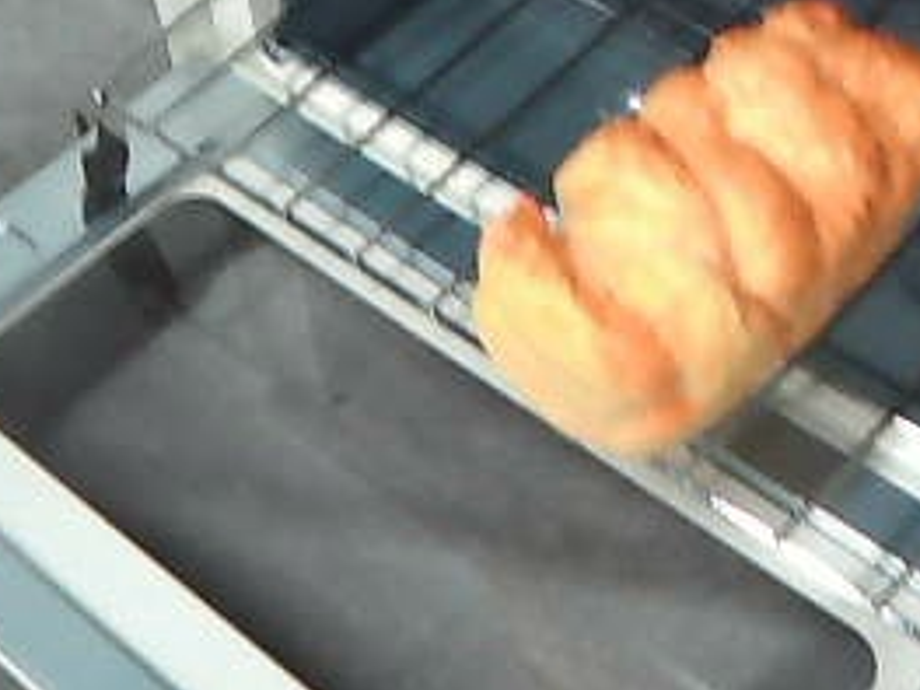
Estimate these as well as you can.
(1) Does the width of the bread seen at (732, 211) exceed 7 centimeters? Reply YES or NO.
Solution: NO
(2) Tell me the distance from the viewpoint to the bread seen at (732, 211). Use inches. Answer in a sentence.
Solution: In this image, the depth of the bread seen at (732, 211) is roughly 11.8 inches.
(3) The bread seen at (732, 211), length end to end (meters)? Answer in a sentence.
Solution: The physical length of the bread seen at (732, 211) comes to roughly 0.105 meters.
